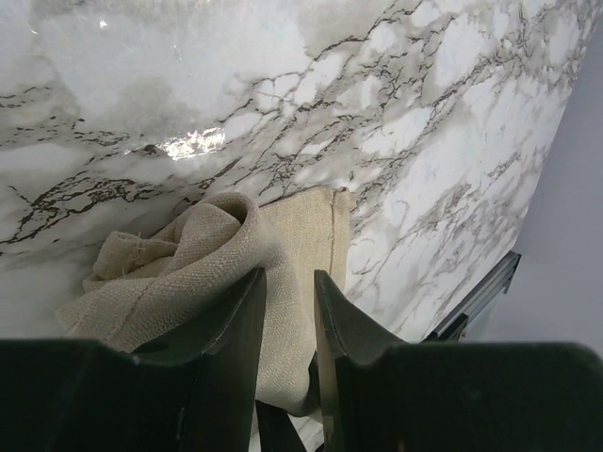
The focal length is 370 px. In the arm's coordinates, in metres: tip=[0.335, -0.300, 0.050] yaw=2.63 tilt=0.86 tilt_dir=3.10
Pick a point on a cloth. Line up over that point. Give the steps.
Cloth: at (147, 286)
Spot straight below the gripper: (276, 269)
Offset right in the picture ≈ -0.051 m
Offset up in the picture ≈ 0.017 m (as if seen from straight overhead; perspective puts the point's pixel below the landing spot)
Picture right, in the arm's axes = (cos(yaw), sin(yaw)) = (cos(2.63), sin(2.63)) = (-0.872, 0.490)
Picture up, in the arm's axes = (-sin(yaw), cos(yaw)) = (-0.490, -0.872)
Move = offset right × picture right + offset up × picture up = -0.051 × (-0.872, 0.490) + 0.017 × (-0.490, -0.872) = (0.036, -0.040) m
New position = tip + move = (0.335, -0.300) + (0.036, -0.040) = (0.371, -0.340) m
Distance to move = √(0.036² + (-0.040)²) = 0.054 m
Lined up to begin with (within 0.02 m)? 0.054 ≥ 0.02, so no
